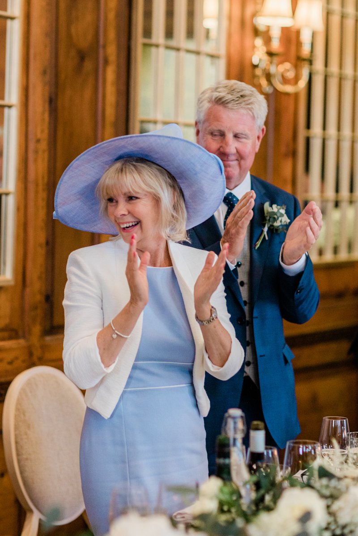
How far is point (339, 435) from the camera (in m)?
3.83
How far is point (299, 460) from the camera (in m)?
3.61
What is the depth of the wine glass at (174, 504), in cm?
339.3
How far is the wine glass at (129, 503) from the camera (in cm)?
332.2
